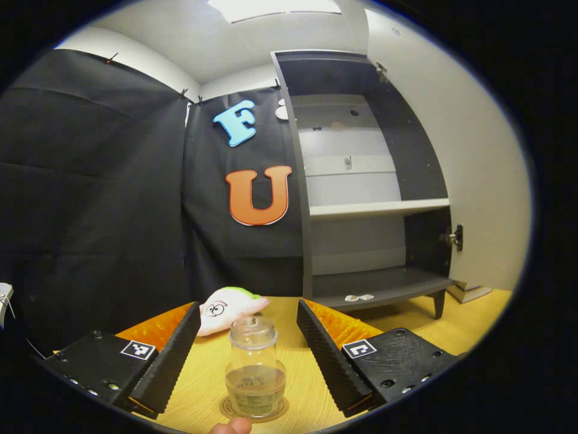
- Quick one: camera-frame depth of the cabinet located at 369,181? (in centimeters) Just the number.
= 59.9
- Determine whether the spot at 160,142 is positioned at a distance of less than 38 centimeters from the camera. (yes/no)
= no
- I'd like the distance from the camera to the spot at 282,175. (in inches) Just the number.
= 31.2
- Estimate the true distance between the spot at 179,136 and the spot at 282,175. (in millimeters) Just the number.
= 632
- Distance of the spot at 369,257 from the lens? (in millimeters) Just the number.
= 562
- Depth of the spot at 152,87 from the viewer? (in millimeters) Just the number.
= 606
